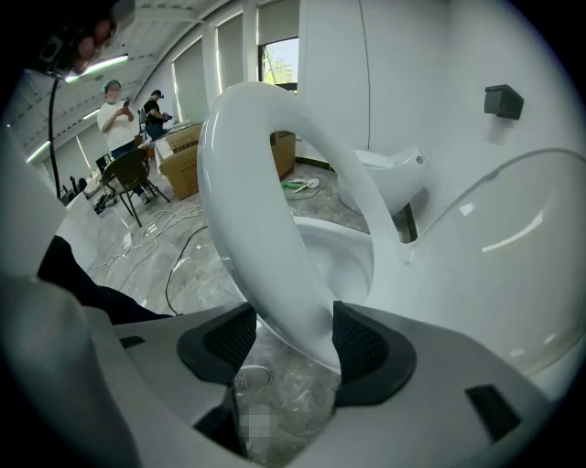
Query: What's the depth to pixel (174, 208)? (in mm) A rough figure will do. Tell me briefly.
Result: It's roughly 1128 millimeters from the lens.
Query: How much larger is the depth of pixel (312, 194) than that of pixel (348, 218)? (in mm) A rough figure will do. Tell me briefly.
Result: Roughly 230 millimeters.
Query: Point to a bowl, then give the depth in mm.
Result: (341, 260), 466 millimeters
